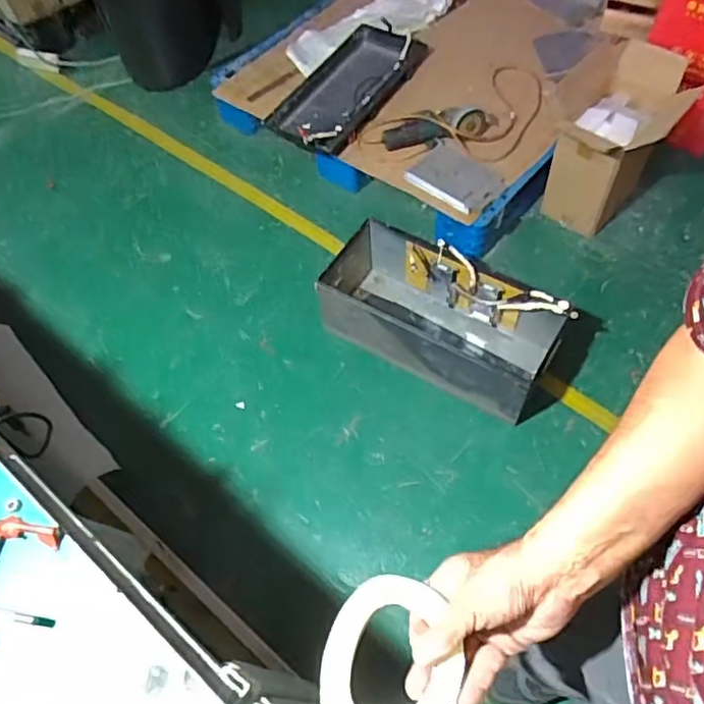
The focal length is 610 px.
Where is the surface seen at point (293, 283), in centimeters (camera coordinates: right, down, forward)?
(-16.3, -19.3, 174.1)

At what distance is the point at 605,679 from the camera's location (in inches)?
20.22

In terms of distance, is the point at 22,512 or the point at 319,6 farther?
the point at 319,6

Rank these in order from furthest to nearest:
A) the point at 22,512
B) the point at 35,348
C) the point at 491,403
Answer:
the point at 35,348
the point at 491,403
the point at 22,512

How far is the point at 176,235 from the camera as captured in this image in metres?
1.82

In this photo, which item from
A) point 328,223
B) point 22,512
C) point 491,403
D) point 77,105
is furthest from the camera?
point 77,105

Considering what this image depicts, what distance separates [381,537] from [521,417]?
45.4 cm

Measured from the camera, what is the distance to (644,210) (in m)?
1.85

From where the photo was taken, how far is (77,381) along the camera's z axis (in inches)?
61.68

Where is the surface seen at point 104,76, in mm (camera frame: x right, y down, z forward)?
(-810, -903, 2047)

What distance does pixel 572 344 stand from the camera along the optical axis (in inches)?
62.73

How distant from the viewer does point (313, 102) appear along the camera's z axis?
71.50 inches

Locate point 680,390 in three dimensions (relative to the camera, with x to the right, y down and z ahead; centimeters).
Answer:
(22.2, 2.6, 40.3)

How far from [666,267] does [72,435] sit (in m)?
1.66

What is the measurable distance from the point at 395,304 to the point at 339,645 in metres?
1.28

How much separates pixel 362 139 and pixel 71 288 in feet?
3.02

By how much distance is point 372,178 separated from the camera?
1.75 metres

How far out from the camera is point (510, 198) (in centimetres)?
171.4

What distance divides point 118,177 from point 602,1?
6.105 ft

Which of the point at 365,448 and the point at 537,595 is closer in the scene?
the point at 537,595

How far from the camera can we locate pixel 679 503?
40.8cm

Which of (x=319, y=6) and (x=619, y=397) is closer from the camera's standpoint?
(x=619, y=397)

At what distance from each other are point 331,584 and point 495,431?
538mm
